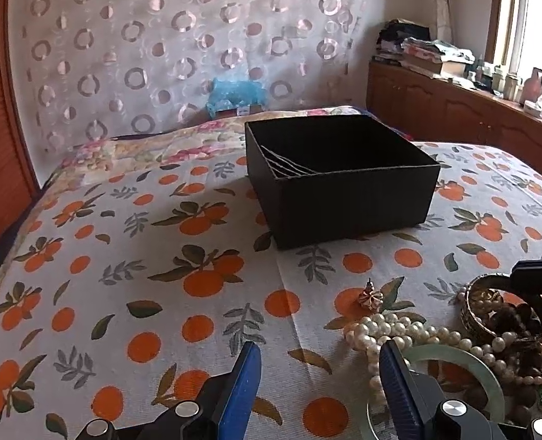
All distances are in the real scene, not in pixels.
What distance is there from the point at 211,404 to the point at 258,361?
0.117 feet

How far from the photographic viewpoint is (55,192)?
918 millimetres

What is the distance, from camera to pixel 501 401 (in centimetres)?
9.9

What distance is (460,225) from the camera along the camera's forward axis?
0.241m

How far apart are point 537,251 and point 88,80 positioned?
222.6 centimetres

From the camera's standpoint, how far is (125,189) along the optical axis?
321 mm

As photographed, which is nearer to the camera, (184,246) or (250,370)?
(250,370)

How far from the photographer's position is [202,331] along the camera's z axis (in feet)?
0.554

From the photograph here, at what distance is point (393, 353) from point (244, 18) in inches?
84.58

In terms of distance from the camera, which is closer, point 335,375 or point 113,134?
point 335,375

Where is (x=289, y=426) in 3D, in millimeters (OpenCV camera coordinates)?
(6, 93, 121)

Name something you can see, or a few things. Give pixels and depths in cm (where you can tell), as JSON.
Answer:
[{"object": "wooden cabinet", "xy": [501, 117], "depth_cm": 113.3}, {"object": "black open box", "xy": [342, 183], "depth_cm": 20.0}, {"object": "small gold brooch", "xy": [369, 297], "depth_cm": 17.8}, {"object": "pale green jade bangle", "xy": [491, 383]}, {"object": "gold patterned bangle", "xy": [491, 311]}, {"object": "pearl necklace", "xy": [399, 331]}]

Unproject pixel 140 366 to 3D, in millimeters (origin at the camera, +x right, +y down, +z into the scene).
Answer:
(-75, 77, 151)

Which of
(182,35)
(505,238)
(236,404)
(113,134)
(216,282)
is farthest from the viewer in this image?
(113,134)

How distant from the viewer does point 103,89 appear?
5.577 ft

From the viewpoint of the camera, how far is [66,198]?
328mm

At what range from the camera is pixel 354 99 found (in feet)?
7.198

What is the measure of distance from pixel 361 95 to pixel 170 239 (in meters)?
2.300
